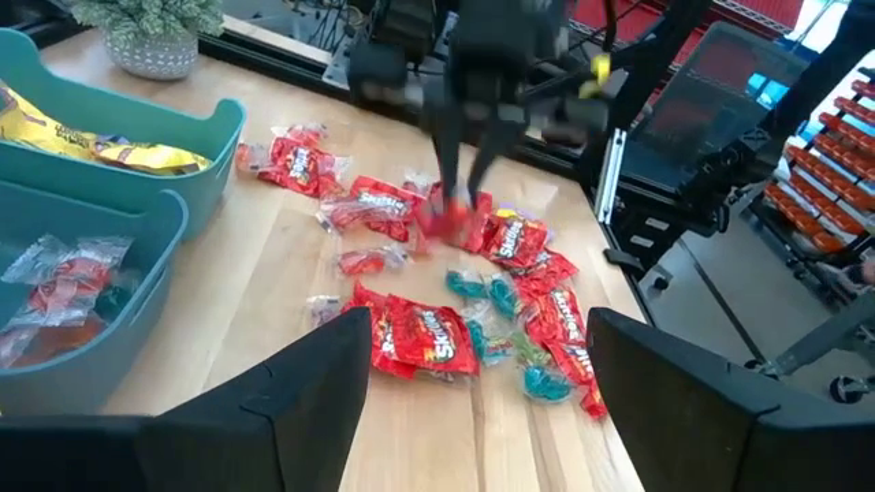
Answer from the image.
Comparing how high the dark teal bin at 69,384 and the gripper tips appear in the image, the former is lower.
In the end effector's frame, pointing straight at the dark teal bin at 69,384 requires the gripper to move down.
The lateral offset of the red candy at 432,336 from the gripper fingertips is 18 millimetres left.
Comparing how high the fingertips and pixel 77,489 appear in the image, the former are higher.
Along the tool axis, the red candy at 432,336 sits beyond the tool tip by 212 millimetres.
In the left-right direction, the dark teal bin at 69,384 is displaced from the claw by 179 millimetres left.
